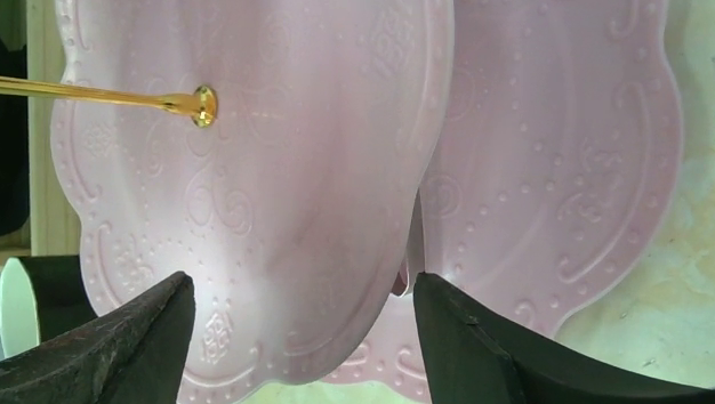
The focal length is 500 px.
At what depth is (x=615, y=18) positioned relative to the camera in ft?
0.61

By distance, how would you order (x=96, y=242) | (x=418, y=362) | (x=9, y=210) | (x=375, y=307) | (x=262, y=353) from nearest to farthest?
(x=375, y=307) < (x=262, y=353) < (x=96, y=242) < (x=418, y=362) < (x=9, y=210)

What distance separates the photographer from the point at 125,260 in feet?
0.65

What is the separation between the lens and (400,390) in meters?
0.24

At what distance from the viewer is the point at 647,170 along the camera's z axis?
179 millimetres

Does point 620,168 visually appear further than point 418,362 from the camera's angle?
No

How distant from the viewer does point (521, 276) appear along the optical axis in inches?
8.15

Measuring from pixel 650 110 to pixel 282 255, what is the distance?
0.446 ft

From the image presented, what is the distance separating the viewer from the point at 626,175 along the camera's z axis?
183 mm

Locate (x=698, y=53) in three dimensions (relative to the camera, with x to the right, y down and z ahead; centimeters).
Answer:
(11.1, -4.9, 17.0)

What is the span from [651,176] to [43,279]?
32.1 cm

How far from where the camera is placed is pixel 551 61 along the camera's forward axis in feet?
0.65

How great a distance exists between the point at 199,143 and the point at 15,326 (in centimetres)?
24.8

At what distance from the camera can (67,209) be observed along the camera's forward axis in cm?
45.7

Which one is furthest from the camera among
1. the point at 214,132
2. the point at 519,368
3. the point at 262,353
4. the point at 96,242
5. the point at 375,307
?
the point at 96,242

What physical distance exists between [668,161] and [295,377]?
143 millimetres

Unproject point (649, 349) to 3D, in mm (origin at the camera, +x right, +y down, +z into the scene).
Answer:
(102, 52, 178)

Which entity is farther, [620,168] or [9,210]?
[9,210]

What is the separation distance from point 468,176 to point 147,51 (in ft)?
0.47

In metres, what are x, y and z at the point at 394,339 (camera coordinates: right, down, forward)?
(0.018, 0.069, 0.247)

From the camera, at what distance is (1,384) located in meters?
0.07

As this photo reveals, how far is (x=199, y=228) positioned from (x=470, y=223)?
0.12 m

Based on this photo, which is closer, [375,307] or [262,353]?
[375,307]
